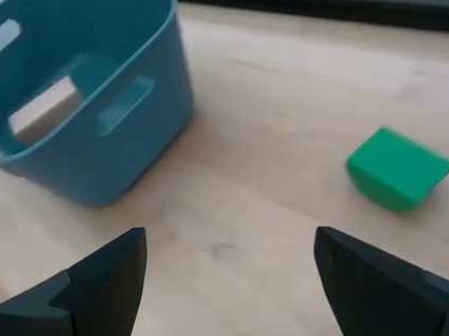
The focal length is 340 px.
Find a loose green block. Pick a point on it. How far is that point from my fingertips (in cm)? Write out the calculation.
Where the fingertips would meet: at (228, 239), depth ~ 10.9 cm
Loose green block: at (398, 166), depth ~ 16.1 cm
Forward = object depth - fingertip depth = 16.1 - 10.9 = 5.2 cm
Right of the fingertips ~ 8.6 cm
Down from the fingertips ~ -2.5 cm
Distance = sqrt(forward**2 + right**2 + down**2) = sqrt(5.2**2 + 8.6**2 + (-2.5)**2) = 10.4 cm
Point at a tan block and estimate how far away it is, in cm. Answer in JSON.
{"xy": [46, 106], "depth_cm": 27.1}
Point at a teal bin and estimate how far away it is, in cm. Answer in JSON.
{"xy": [142, 106], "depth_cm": 20.1}
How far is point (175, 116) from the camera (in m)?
0.229
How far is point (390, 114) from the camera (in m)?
0.202
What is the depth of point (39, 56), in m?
0.321
